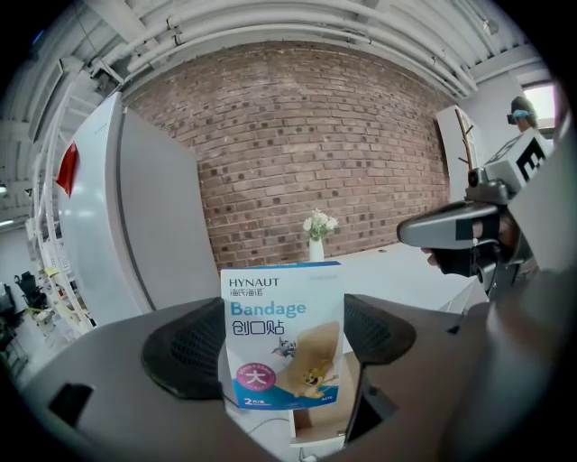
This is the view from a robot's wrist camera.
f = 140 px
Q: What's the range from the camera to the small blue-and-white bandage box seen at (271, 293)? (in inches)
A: 3.0
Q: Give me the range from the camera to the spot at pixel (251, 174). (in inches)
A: 29.8
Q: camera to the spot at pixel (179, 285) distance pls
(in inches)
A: 16.6
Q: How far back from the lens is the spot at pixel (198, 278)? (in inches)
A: 22.2
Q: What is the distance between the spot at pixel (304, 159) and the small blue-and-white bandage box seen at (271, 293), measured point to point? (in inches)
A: 33.0
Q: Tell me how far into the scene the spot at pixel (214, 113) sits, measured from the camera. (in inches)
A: 25.9
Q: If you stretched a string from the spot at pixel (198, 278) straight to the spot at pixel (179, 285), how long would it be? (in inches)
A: 5.7
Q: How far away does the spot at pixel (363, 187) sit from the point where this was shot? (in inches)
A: 32.3
